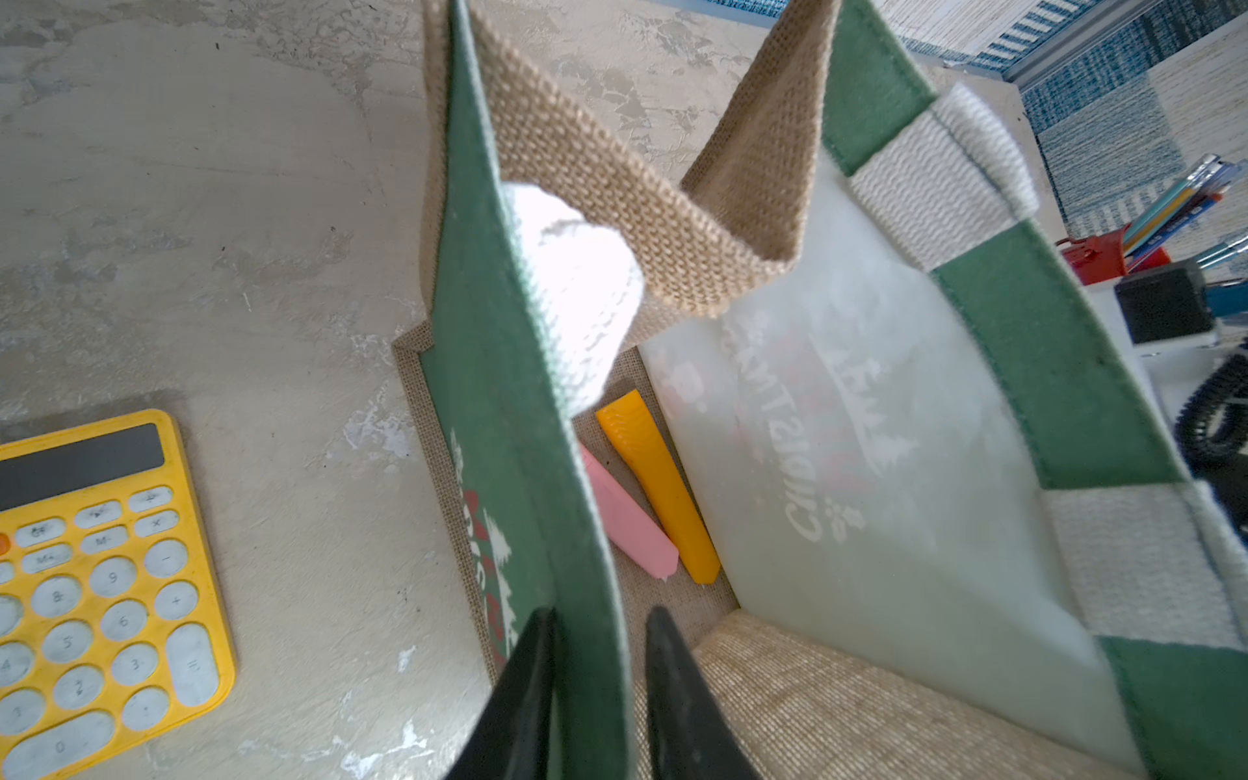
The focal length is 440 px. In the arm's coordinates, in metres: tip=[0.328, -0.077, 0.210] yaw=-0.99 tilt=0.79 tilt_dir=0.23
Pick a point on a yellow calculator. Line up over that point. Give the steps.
Yellow calculator: pixel (114, 637)
Spot straight below the gripper: (501, 545)
Offset right in the image ≈ -0.173 m
Offset up in the image ≈ -0.031 m
Image right, in the arm's axes = (cos(yaw), sin(yaw)) = (cos(-0.99), sin(-0.99)) = (0.549, -0.836)
Image up, in the arm's axes = (-sin(yaw), cos(yaw)) = (0.836, 0.549)
Move = offset right × image right + offset up × image up = -0.173 × (0.549, -0.836) + (-0.031) × (0.836, 0.549) = (-0.121, 0.128) m
Target = tip + move = (0.328, -0.077) + (-0.121, 0.128) = (0.207, 0.051) m
Length of the move = √((-0.121)² + 0.128²) = 0.176 m
Lined up already (within 0.02 m)? 0.176 ≥ 0.02, so no
